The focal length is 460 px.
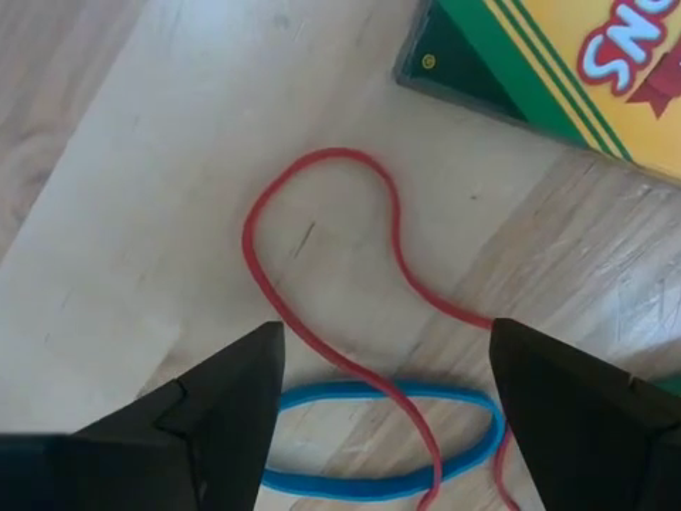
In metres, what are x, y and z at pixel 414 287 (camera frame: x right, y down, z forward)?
(0.018, 0.008, 0.111)

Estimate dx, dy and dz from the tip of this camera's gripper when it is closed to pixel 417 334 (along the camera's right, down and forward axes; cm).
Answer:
(0.7, 0.0, 0.7)

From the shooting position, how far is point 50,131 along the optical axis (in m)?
0.10

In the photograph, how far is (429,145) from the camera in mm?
100

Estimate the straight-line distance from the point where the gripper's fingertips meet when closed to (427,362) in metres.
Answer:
0.02

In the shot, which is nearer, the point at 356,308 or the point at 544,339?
the point at 544,339

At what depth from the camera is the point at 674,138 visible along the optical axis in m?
0.09

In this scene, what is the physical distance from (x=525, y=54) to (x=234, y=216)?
0.222 feet

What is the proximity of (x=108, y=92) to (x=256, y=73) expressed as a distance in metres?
0.03

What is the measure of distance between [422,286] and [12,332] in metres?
0.10

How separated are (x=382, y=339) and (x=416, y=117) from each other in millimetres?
55

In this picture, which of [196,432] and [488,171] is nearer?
[196,432]

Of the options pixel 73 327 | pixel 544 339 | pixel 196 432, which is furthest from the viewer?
pixel 73 327

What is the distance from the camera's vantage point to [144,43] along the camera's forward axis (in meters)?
0.09

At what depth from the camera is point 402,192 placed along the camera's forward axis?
0.10 metres

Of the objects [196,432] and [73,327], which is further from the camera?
[73,327]

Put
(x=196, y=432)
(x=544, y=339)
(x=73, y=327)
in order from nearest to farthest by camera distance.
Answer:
(x=196, y=432) → (x=544, y=339) → (x=73, y=327)

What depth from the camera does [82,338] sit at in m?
0.11

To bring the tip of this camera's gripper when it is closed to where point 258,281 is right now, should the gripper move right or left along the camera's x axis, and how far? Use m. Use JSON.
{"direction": "left", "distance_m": 0.032}

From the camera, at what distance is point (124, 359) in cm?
11.6

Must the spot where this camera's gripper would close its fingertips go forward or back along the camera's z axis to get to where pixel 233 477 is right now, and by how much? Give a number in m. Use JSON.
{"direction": "back", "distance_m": 0.037}

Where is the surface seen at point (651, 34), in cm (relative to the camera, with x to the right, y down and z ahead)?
(5.8, -4.1, 8.4)

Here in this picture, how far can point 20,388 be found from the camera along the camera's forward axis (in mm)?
117

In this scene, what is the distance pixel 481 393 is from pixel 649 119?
0.249 feet

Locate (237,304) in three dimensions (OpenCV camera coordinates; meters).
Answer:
(-0.025, 0.012, 0.112)

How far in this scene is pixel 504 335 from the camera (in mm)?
98
